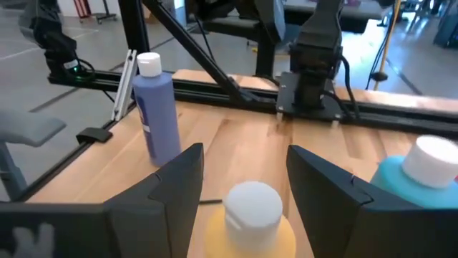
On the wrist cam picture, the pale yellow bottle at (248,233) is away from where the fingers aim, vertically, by 2.1 cm down.
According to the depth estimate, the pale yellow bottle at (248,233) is 10.0 cm from the camera.
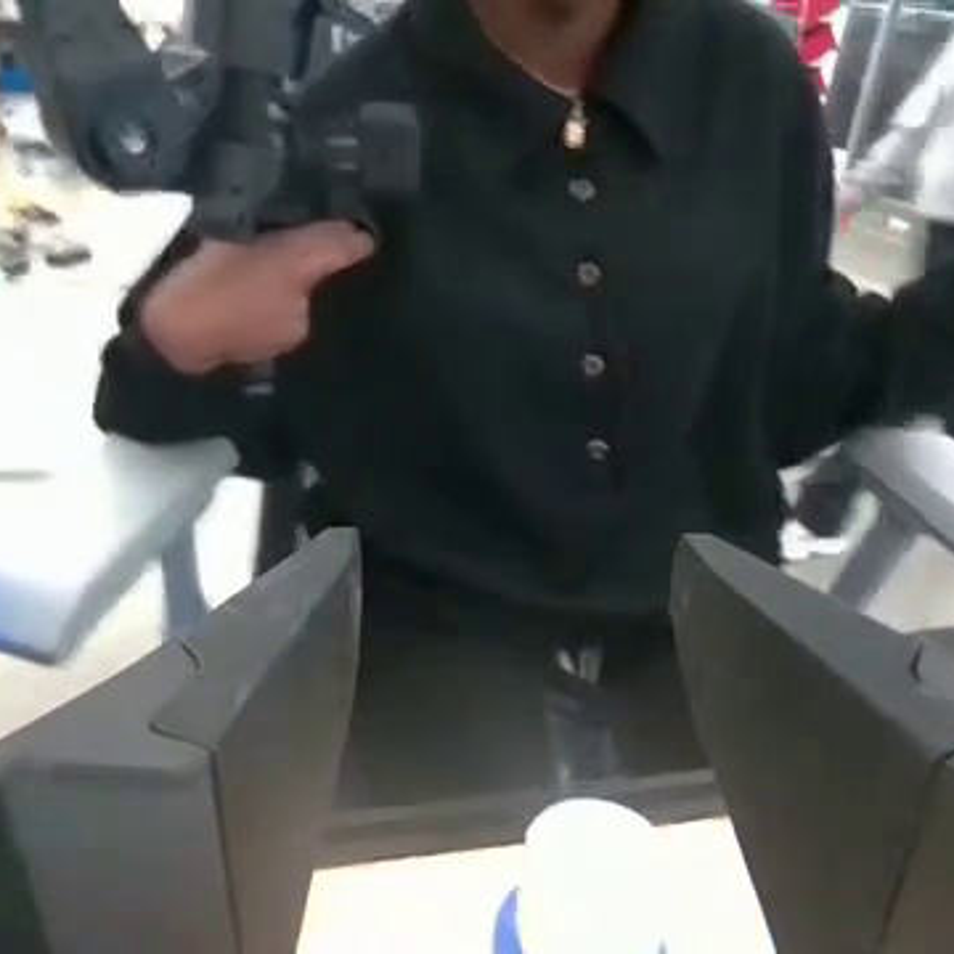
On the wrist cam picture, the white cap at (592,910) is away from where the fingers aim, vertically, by 6.3 cm down.
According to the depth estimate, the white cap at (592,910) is 14.5 cm from the camera.
